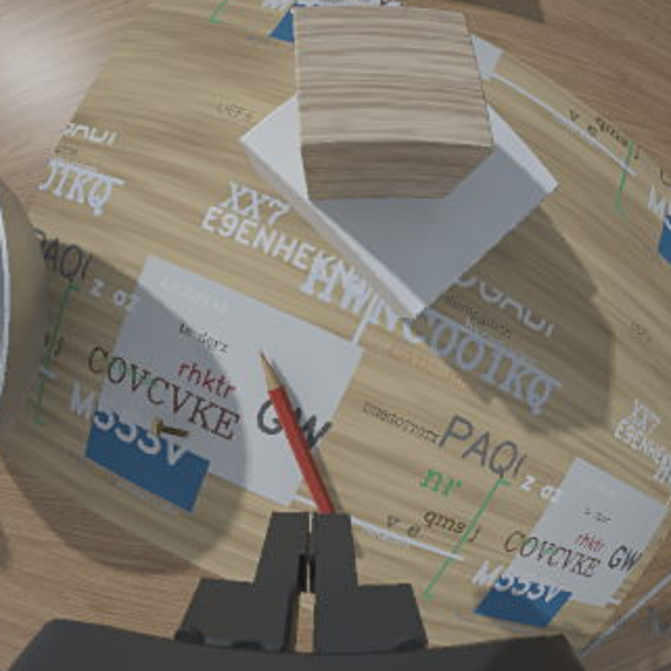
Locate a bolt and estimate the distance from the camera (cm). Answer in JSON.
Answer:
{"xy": [166, 429], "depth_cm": 18.3}

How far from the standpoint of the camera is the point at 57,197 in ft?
0.594

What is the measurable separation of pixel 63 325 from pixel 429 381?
0.656 ft

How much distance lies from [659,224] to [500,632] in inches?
11.54

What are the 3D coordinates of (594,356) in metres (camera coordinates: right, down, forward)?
(0.147, 0.007, 0.192)

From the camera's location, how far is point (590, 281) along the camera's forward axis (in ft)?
0.621

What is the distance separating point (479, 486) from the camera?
194 millimetres

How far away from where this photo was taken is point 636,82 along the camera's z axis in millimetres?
185

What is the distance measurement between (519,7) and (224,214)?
238 mm

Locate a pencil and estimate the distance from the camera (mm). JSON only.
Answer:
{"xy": [295, 440], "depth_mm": 183}

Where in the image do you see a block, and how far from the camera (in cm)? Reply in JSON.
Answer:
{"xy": [387, 101], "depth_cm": 9.5}

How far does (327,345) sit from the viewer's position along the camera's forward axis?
0.619 ft

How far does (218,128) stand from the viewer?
0.597ft

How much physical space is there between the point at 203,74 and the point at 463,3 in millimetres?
163

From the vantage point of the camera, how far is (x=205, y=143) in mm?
182

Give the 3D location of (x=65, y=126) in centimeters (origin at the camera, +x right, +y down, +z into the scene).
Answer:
(-16.0, -13.4, 18.0)

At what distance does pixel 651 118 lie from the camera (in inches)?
7.32

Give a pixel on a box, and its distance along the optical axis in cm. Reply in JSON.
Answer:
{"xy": [408, 228], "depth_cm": 14.9}
